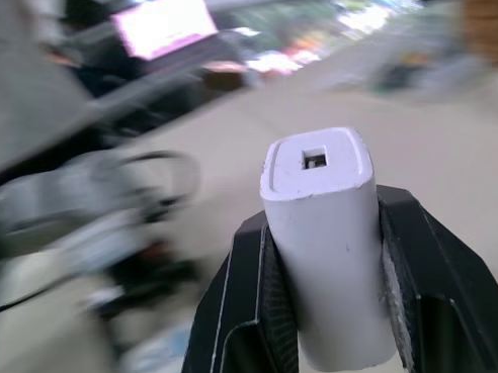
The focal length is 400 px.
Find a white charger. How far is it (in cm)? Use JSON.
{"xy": [327, 243], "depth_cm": 7.5}
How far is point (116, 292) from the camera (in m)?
0.302
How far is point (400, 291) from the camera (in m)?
0.067
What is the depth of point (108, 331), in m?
0.298
